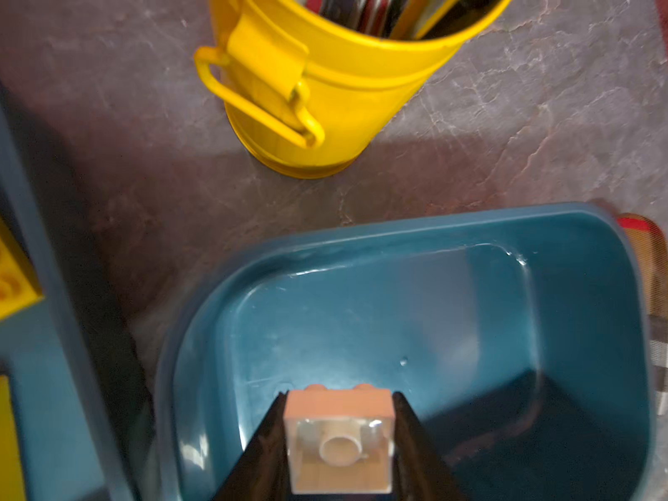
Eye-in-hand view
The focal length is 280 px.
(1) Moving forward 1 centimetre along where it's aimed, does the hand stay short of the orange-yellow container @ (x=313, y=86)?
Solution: yep
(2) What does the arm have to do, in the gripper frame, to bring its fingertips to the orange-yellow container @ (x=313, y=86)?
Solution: left by 0.6 cm, up by 9.0 cm, forward by 2.9 cm
